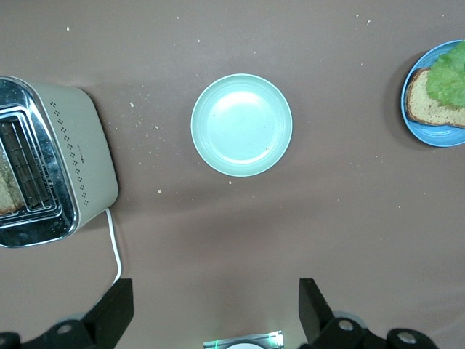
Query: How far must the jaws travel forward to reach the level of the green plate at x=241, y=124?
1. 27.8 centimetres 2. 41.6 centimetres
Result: 2
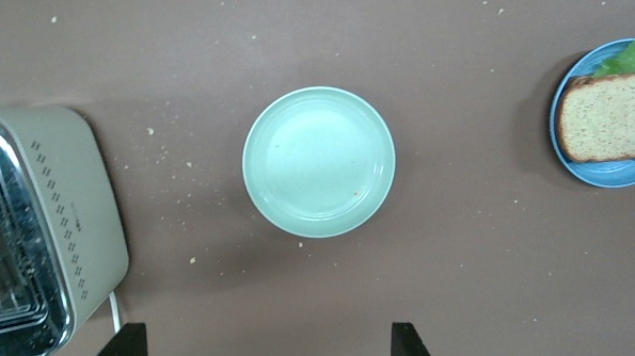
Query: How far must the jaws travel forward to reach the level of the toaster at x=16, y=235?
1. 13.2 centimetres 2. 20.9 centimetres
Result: 2
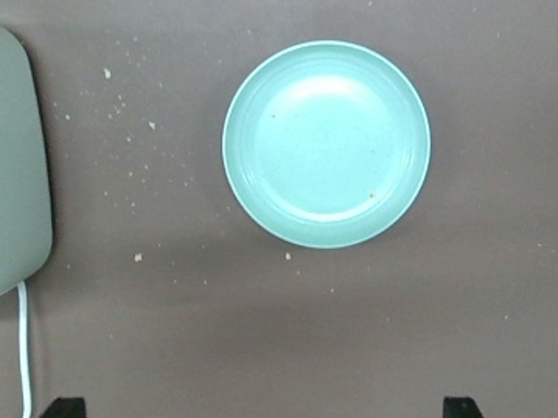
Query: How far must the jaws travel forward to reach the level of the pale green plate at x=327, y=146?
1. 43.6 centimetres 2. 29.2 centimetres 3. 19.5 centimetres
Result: 1
